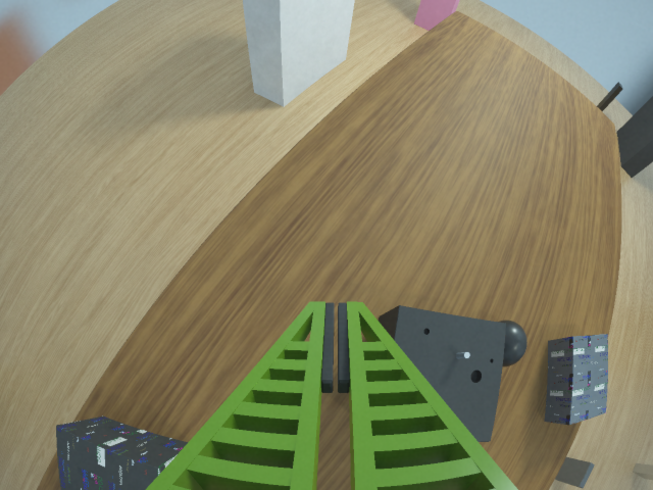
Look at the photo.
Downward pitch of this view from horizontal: 69 degrees
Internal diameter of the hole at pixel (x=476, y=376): 1.3 cm
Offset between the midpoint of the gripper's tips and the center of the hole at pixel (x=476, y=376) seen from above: 15.7 cm
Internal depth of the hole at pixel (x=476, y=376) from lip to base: 0.9 cm
